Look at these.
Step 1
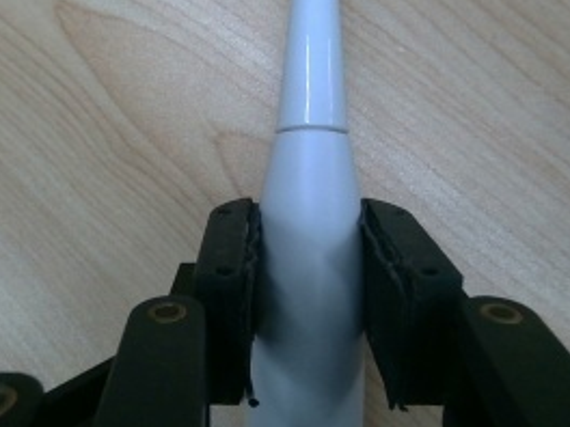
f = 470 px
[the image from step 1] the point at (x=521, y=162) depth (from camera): 0.112 m
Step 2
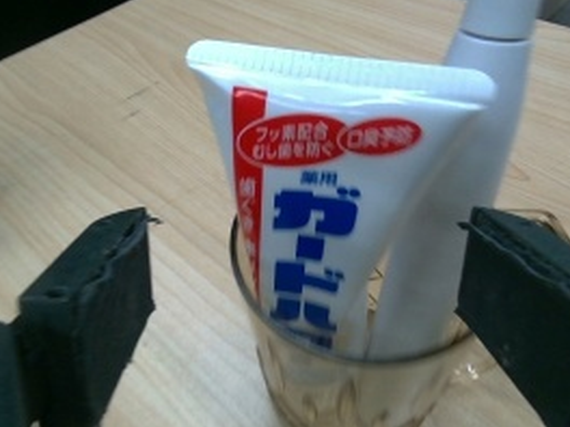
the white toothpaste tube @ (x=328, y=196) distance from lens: 0.113 m
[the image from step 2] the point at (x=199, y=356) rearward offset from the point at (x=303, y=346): 0.080 m
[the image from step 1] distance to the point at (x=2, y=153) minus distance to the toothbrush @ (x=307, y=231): 0.036 m
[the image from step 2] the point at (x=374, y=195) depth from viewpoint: 0.112 m
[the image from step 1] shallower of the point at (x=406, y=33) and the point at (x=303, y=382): the point at (x=303, y=382)
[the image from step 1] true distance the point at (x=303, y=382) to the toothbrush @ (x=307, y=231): 0.026 m
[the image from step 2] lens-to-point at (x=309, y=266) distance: 0.126 m
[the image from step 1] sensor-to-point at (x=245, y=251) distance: 0.076 m
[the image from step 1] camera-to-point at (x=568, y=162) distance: 0.111 m
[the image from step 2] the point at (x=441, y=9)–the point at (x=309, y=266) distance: 0.381 m
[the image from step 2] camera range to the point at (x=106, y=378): 0.073 m
